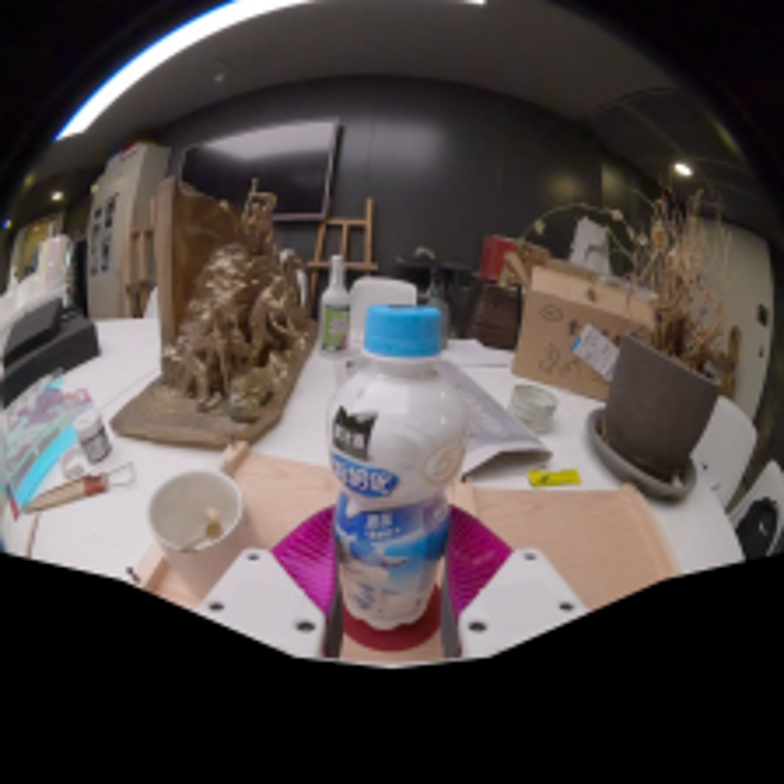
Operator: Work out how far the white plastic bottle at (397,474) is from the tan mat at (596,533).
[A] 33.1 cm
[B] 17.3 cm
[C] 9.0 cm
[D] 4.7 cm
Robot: A
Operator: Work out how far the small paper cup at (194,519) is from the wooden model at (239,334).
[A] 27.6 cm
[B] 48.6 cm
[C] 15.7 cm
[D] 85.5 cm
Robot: A
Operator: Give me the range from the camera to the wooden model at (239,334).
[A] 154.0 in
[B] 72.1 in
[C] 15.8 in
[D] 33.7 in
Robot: C
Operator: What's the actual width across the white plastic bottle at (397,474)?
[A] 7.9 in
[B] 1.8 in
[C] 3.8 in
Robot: B
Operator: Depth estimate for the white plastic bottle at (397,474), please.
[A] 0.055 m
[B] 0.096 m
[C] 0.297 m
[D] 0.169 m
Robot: B
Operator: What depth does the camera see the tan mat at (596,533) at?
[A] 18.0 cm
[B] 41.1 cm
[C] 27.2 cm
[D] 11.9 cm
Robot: C
